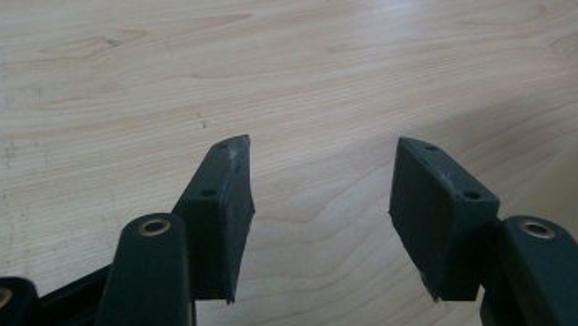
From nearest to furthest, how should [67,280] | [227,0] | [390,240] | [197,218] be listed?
[197,218] < [67,280] < [390,240] < [227,0]

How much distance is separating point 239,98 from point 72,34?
0.393 feet

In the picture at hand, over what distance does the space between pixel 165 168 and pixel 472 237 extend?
0.460 ft

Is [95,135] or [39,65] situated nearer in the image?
[95,135]

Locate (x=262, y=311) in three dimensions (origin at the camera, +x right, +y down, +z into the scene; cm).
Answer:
(-1.0, 5.7, 14.0)

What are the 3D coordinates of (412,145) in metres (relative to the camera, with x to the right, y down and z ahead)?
(0.034, -0.005, 0.099)

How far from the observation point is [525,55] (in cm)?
26.1

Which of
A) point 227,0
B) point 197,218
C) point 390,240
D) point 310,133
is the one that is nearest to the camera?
point 197,218

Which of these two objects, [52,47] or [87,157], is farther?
[52,47]

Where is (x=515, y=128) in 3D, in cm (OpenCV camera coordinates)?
(13.5, -2.0, 21.3)

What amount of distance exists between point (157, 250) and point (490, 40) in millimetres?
289

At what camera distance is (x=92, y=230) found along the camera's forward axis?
0.153 meters

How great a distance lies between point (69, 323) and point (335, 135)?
0.155 meters

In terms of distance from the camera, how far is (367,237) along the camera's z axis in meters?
0.163

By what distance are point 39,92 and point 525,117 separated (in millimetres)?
284

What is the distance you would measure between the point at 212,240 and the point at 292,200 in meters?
0.094

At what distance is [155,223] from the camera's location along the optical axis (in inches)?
2.87

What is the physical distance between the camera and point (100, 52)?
0.219 metres

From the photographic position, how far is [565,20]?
0.297m

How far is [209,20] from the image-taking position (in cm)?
24.9

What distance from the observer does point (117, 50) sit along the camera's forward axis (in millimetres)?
221

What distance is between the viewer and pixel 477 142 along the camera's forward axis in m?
0.204

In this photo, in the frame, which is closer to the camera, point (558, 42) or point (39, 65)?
point (39, 65)
